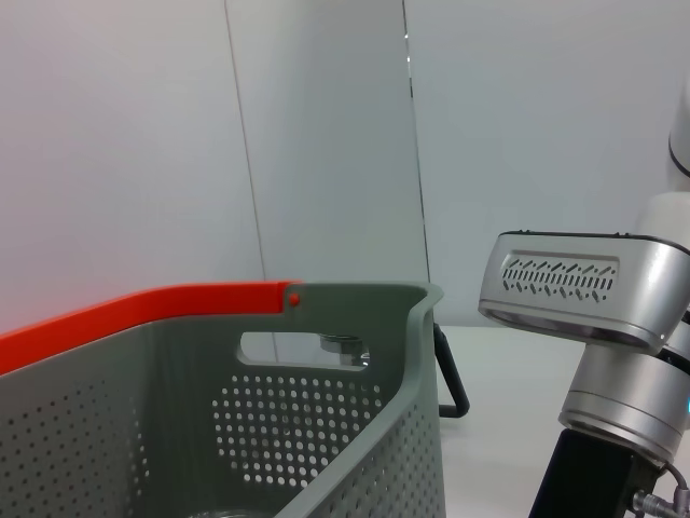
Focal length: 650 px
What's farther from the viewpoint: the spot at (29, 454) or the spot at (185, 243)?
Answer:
The spot at (185, 243) is further away.
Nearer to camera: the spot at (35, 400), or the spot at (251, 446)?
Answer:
the spot at (35, 400)
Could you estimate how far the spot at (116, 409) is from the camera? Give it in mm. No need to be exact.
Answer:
Looks like 481 mm.
